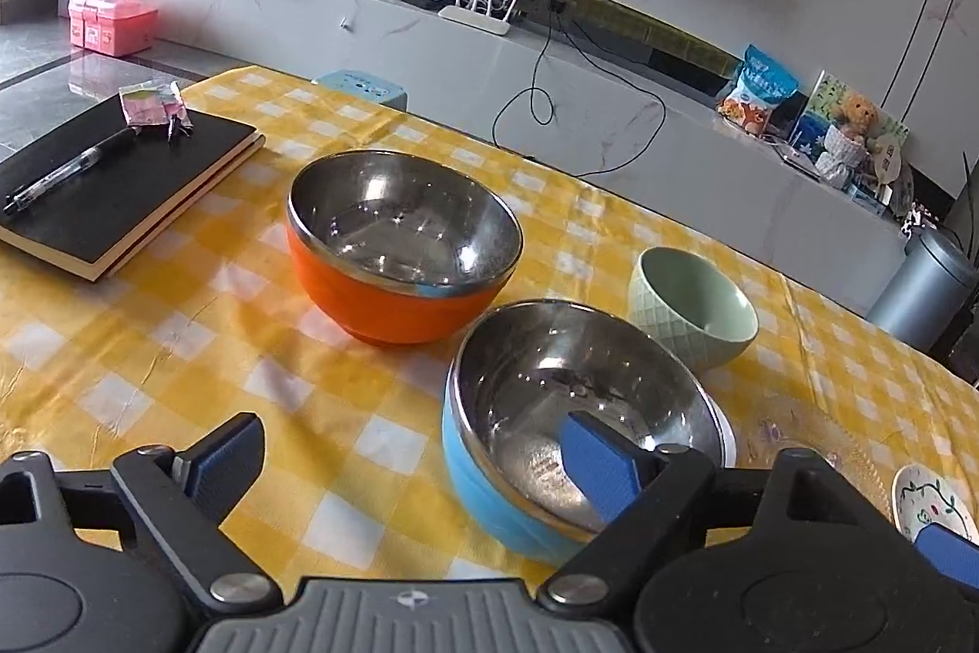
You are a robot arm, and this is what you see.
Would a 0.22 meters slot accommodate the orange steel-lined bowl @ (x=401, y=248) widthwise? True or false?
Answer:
True
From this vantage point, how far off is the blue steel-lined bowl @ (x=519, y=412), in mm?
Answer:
251
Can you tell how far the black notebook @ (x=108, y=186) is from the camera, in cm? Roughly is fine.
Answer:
33
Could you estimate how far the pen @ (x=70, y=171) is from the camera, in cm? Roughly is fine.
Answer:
33
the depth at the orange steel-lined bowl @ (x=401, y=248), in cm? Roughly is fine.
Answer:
33
